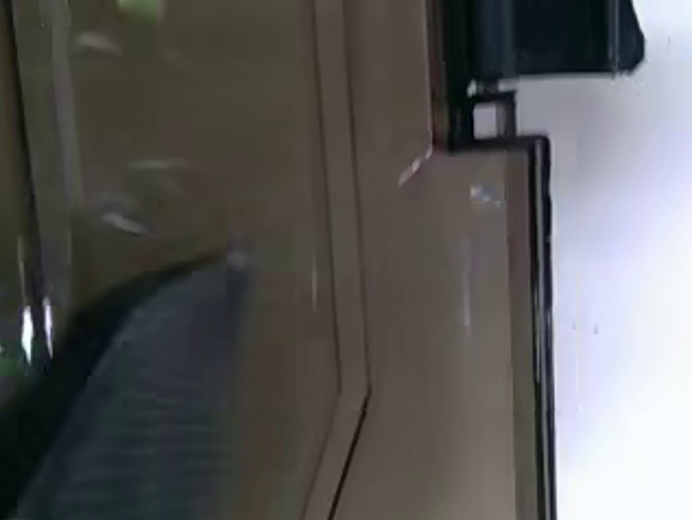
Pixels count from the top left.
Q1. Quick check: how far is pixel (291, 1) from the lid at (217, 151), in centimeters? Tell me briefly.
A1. The straight-line distance between pixel (291, 1) and the lid at (217, 151) is 2.3 centimeters.

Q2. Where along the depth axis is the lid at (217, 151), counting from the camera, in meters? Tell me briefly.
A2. The camera is separated from the lid at (217, 151) by 0.111 meters.

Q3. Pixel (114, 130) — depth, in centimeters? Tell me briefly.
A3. Measured from the camera, pixel (114, 130) is 10.5 centimeters away.

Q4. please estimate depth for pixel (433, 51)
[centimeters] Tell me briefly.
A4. From where the picture was taken, pixel (433, 51) is about 12.3 centimeters away.

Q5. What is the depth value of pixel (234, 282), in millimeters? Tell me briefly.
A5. Pixel (234, 282) lies at roughly 100 millimeters from the camera.

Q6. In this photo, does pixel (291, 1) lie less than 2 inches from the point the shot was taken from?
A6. No

